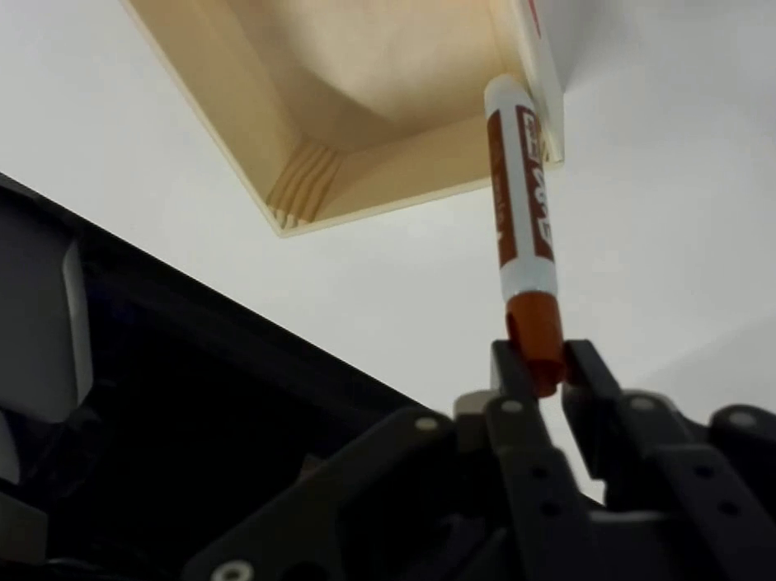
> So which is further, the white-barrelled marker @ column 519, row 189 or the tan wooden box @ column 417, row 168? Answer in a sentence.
That's the tan wooden box.
